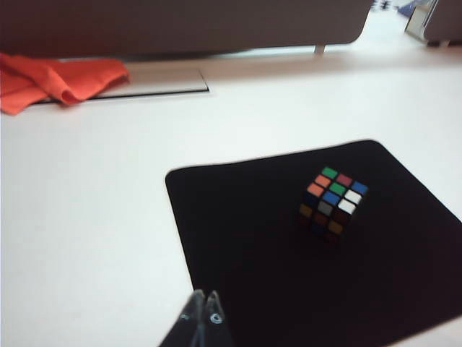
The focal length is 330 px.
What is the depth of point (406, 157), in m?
0.536
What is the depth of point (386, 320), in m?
0.330
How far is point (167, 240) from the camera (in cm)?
37.8
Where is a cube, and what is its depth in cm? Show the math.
Location: (330, 199)
Edges: (313, 232), (344, 174)
Size in pixels = sqrt((344 - 313)**2 + (232 - 174)**2) = 66 px
Physical size ~ 7.9 cm
Distance = focal length * physical size / size in pixels = 330 * 7.9 / 66 = 39.5 cm
